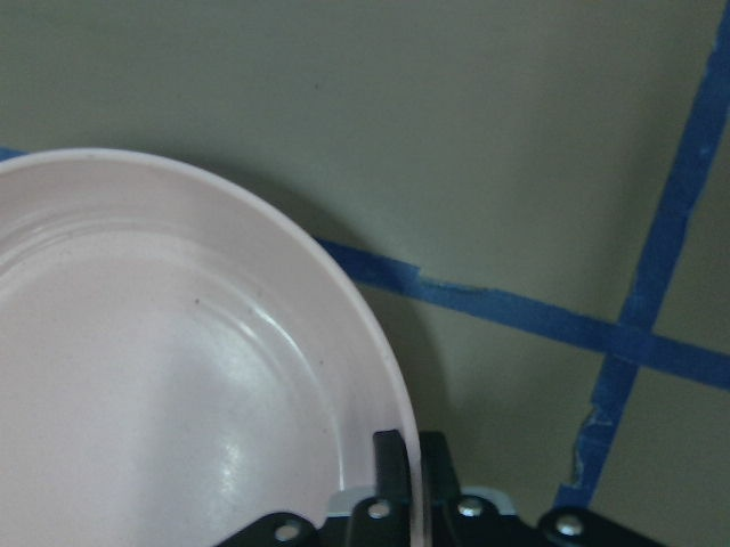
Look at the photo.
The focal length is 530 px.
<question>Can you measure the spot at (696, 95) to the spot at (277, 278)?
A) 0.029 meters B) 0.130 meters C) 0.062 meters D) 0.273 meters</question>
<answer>B</answer>
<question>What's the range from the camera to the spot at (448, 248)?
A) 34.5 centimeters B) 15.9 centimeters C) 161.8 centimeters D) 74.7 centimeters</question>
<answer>B</answer>
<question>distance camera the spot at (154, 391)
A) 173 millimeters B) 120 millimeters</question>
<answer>A</answer>
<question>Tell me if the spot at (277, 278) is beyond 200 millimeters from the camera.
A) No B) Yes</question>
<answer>A</answer>
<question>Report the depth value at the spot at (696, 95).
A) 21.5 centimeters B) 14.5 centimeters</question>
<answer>B</answer>
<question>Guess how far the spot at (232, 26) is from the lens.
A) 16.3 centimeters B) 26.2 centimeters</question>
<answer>A</answer>
